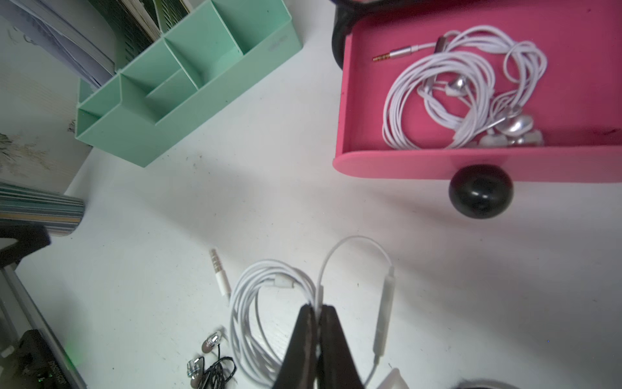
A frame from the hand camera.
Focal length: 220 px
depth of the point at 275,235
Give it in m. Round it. 0.25 metres
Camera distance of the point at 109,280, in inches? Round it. 12 inches
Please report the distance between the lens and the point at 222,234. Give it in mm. 275 millimetres
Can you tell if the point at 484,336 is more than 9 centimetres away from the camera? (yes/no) yes
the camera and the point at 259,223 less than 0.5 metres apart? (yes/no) yes
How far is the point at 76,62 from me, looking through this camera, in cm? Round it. 29 centimetres
